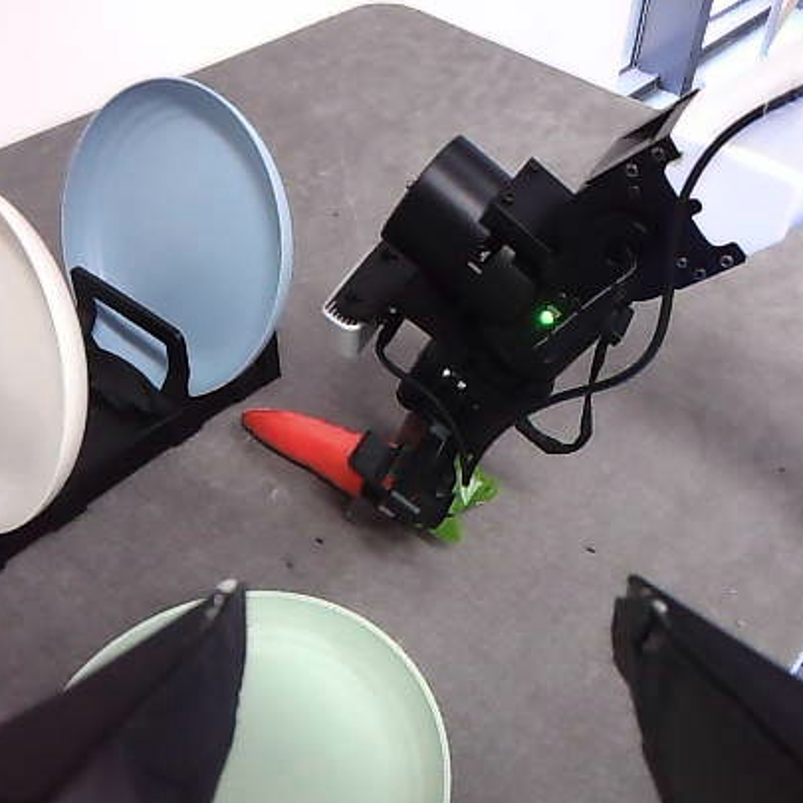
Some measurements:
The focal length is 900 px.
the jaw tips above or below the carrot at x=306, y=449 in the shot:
Below.
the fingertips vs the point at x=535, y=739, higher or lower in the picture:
Higher.
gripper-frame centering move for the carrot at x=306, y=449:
Left: 81 millimetres / down: 140 millimetres.
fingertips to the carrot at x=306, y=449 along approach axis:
412 millimetres.
